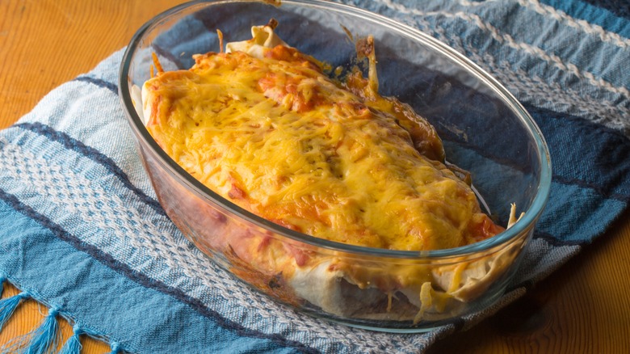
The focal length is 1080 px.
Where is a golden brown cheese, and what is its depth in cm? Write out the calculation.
Pixel: (312, 152)
Opposite edges: (147, 84), (501, 229)
Apparent size = sqrt((501 - 147)^2 + (229 - 84)^2) = 383 px
Actual size: about 19.0 cm
Depth = focal length * actual size / apparent size = 1080 * 19.0 / 383 = 53.6 cm
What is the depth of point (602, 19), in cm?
69.6
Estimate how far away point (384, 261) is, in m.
0.470
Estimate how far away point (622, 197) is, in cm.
60.7
